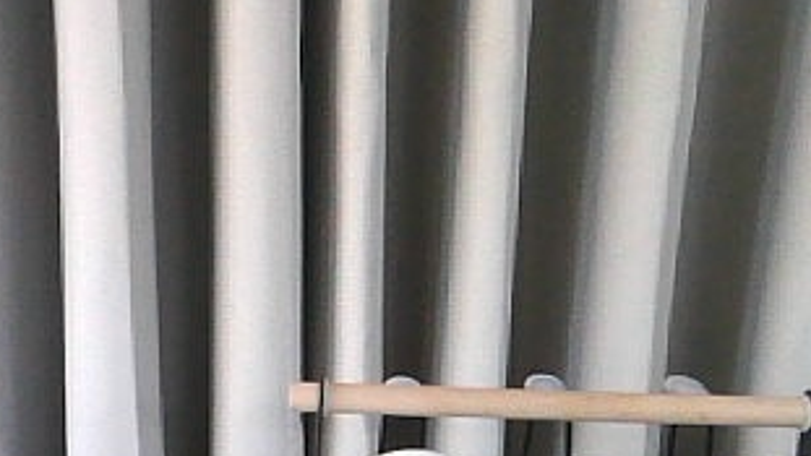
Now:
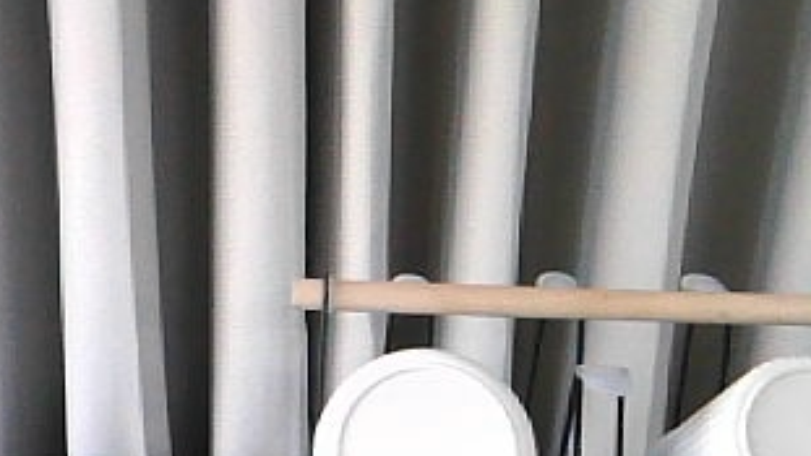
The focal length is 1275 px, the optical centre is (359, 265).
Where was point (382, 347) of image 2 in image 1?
[376, 445]
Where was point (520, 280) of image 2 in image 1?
[509, 376]
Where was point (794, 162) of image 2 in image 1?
[772, 266]
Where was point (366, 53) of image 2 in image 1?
[360, 164]
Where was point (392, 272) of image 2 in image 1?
[386, 372]
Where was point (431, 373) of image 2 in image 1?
out of view
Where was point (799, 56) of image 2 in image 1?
[773, 165]
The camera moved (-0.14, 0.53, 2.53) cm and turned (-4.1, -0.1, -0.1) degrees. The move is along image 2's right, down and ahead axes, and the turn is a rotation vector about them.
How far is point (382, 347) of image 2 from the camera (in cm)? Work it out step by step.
Match in image 1: (376, 445)
Lens distortion: small
Corrected for the turn = (376, 445) rotated by (4.1, 0.1, 0.1) degrees = (378, 353)
Disparity in y = 353 - 347 = 6 px, too small to triangulate
Depth ≈ 66.2 cm
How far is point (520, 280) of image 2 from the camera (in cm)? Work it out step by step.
Match in image 1: (509, 376)
Lens distortion: small
Corrected for the turn = (509, 376) rotated by (4.1, 0.1, 0.1) degrees = (511, 285)
Disparity in x = 511 - 520 = -9 px, too small to triangulate
Depth ≈ 69.9 cm
